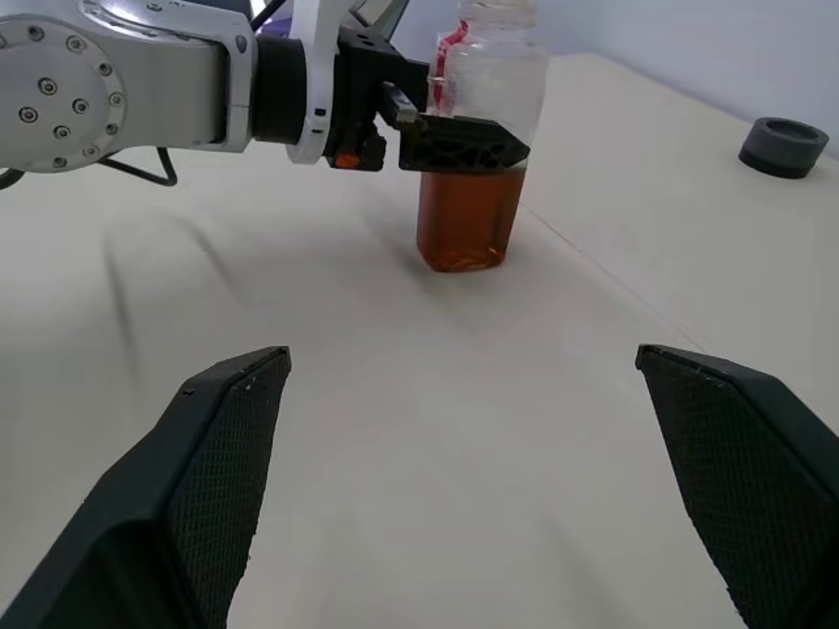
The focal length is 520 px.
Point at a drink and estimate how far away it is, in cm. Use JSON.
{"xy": [471, 220], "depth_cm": 30.1}
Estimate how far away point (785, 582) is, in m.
0.06
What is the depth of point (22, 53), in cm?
17.8
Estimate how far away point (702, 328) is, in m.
0.30
